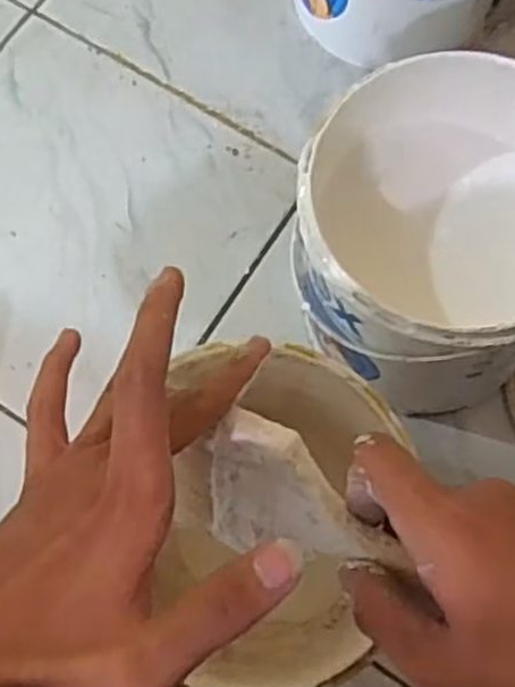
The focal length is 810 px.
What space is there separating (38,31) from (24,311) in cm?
26.9

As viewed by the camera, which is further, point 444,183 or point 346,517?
point 444,183

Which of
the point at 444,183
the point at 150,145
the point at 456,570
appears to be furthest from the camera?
the point at 150,145

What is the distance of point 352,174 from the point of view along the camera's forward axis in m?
0.535

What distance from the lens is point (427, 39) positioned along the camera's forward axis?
0.675 metres

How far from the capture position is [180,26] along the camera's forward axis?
717 mm

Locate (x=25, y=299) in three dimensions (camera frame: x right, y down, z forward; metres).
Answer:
(-0.184, -0.036, 0.636)

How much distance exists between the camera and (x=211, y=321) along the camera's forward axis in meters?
0.635

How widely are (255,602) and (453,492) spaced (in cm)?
8.0

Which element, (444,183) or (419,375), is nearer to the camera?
(444,183)

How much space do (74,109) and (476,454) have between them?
43.8 centimetres

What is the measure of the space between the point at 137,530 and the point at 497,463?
40.1cm

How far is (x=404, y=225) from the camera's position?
0.528 m

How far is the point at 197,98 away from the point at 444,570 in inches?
20.67

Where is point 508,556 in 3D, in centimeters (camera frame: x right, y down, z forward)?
(8.2, 6.9, 26.7)

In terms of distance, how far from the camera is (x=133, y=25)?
2.346 feet

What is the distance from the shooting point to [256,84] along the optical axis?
702mm

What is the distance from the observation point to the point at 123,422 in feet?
0.942

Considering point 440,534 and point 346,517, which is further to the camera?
point 346,517

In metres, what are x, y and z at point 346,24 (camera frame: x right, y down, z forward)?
(0.074, -0.267, 0.666)

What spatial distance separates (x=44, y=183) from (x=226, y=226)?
0.158 meters

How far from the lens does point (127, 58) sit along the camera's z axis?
70.5cm

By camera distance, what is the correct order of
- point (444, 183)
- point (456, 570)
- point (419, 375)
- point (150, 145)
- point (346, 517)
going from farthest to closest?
point (150, 145) → point (419, 375) → point (444, 183) → point (346, 517) → point (456, 570)
